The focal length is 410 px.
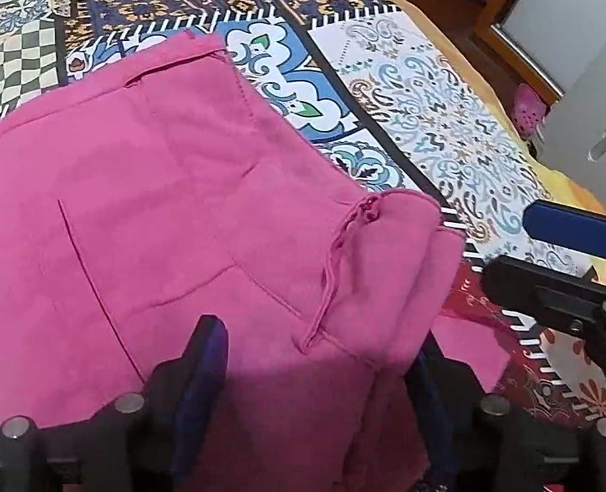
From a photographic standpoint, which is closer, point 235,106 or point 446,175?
point 235,106

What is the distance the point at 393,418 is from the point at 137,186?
0.394 feet

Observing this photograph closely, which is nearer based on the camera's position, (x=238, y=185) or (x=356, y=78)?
(x=238, y=185)

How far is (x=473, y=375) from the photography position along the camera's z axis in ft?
0.294

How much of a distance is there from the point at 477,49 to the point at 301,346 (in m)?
1.437

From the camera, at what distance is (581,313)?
0.102 metres

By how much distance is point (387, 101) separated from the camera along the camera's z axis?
10.51 inches

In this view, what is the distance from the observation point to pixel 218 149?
0.162 meters

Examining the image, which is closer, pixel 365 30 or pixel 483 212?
pixel 483 212

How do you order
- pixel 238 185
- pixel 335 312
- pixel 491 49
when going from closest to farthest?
pixel 335 312 → pixel 238 185 → pixel 491 49

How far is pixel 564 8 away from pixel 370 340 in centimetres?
131.5

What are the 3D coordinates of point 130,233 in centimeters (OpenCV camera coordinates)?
(-6.1, -0.4, 13.6)

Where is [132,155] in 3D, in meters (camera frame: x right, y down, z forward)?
(-0.068, -0.035, 0.149)

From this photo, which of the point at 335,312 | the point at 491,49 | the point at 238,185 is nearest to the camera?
the point at 335,312

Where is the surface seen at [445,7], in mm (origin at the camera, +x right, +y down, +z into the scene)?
(546, -911, 1301)

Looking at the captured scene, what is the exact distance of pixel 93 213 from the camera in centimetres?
13.4

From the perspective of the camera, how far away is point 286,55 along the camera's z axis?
27.7cm

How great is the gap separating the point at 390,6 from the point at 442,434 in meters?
0.344

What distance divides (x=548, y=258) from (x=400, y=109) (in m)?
0.143

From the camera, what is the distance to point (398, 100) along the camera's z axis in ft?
0.877

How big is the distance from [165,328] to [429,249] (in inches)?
3.48

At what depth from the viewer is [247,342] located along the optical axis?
11.9 cm

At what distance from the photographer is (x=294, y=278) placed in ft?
0.432
